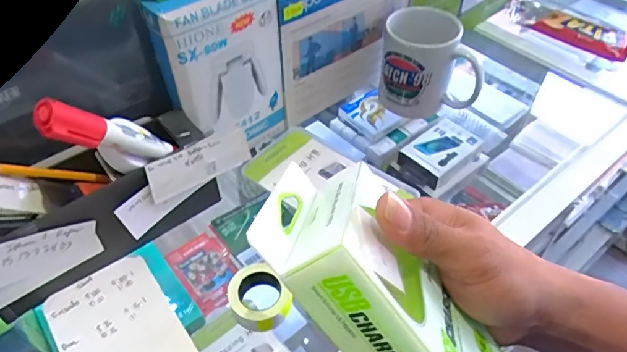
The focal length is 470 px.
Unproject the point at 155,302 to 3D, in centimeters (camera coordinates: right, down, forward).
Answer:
(-13.1, 10.5, 39.0)

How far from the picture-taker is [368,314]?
0.631 feet

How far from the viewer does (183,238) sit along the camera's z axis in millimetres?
737

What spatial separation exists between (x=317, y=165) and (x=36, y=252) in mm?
262

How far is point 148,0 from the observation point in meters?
0.359

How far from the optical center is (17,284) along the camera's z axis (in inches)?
14.25

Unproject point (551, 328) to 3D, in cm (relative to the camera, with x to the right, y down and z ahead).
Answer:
(14.1, 9.1, 27.9)

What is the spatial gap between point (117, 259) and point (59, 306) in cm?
5.7

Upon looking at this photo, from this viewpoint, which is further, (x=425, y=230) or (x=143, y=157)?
(x=143, y=157)

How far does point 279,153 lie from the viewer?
0.505 meters

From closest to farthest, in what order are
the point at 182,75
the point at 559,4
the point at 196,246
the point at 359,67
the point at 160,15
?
the point at 160,15
the point at 182,75
the point at 359,67
the point at 196,246
the point at 559,4

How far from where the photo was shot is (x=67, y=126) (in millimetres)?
307

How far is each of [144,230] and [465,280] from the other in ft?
0.905

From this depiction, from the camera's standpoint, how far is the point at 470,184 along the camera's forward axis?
0.807m

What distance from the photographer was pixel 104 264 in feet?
1.330

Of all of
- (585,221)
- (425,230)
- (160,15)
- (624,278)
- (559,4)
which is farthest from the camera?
(624,278)

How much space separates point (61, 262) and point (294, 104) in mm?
272

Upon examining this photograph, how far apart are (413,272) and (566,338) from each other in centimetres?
11.6

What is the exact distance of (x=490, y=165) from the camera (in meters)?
0.828

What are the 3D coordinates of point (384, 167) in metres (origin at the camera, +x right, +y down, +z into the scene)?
(0.116, -0.015, 0.762)

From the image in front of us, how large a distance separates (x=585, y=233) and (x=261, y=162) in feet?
3.951

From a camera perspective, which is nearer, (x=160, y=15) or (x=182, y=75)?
(x=160, y=15)

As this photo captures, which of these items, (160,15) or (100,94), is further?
(100,94)
